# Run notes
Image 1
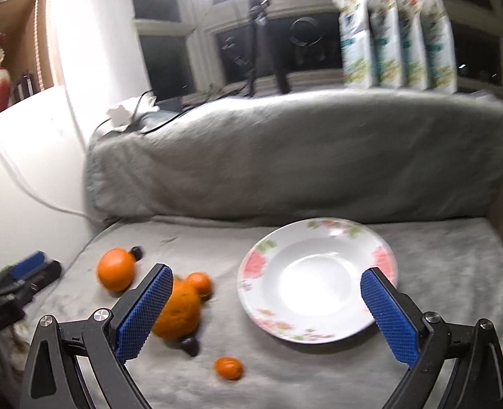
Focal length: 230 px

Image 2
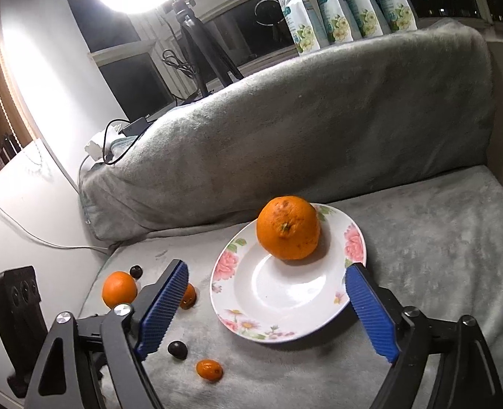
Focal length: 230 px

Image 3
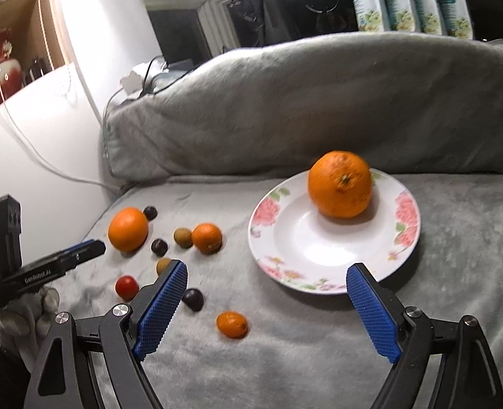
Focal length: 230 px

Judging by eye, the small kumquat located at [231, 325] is 17.4 centimeters from the camera.
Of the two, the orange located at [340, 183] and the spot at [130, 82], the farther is the spot at [130, 82].
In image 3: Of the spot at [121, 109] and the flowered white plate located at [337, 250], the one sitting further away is the spot at [121, 109].
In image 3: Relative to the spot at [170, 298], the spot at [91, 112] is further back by 34.4 centimeters.
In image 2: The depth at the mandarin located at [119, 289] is 32.5 centimeters.
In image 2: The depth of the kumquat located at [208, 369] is 18.3 centimeters.
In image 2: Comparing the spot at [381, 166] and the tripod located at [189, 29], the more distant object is the tripod located at [189, 29].
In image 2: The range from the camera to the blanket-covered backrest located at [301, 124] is 24.7 centimeters.
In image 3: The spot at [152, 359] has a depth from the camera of 17.3 centimeters.
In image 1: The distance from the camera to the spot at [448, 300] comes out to 16.6 centimeters.
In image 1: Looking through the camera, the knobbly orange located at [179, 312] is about 21.8 centimeters away.
